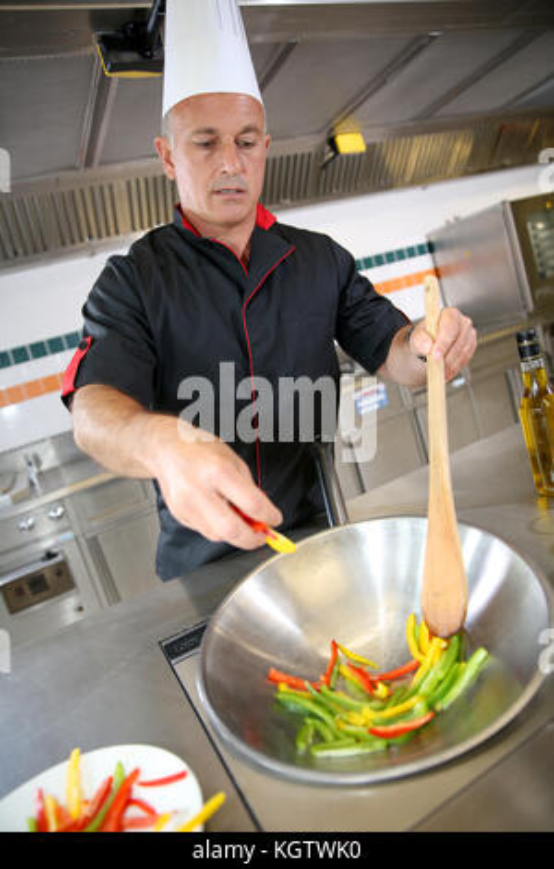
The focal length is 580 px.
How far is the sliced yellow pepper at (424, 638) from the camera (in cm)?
70.6
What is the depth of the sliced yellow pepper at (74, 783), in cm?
55.3
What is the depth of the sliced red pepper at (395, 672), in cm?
68.8
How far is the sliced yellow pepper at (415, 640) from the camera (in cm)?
70.9
